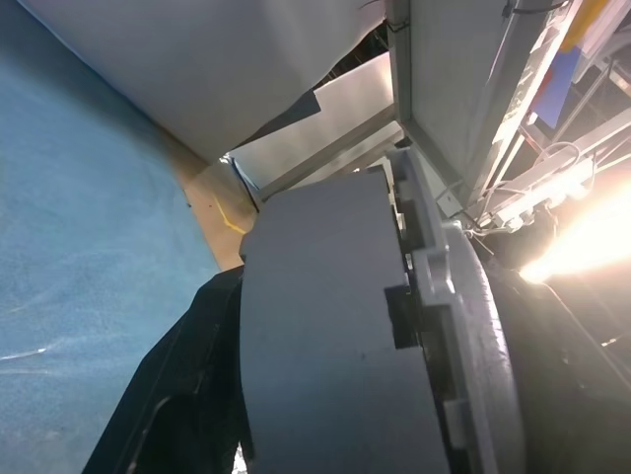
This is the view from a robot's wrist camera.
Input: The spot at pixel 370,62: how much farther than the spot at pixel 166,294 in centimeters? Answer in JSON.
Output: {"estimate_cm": 52.4}
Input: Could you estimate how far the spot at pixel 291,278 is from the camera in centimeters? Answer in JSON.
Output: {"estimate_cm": 6.7}
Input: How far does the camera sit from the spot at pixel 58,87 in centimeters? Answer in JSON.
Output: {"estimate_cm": 37.1}
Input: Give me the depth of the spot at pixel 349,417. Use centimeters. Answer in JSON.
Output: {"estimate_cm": 5.8}
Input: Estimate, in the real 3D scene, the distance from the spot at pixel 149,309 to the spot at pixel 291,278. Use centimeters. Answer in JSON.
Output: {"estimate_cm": 25.6}
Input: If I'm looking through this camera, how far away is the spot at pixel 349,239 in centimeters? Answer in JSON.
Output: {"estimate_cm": 7.0}
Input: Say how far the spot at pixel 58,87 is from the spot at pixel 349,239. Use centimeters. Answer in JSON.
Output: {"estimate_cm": 42.2}
